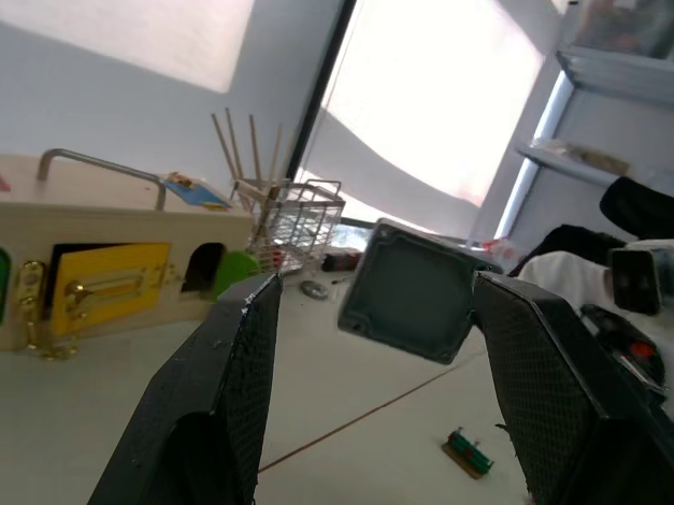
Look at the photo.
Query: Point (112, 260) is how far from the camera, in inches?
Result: 14 in
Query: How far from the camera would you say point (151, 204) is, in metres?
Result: 0.39 m
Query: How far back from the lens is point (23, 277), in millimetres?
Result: 319 mm
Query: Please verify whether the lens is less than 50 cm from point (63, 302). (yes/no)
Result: Yes
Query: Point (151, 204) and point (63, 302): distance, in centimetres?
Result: 11 cm
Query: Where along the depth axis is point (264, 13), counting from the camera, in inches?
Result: 32 in
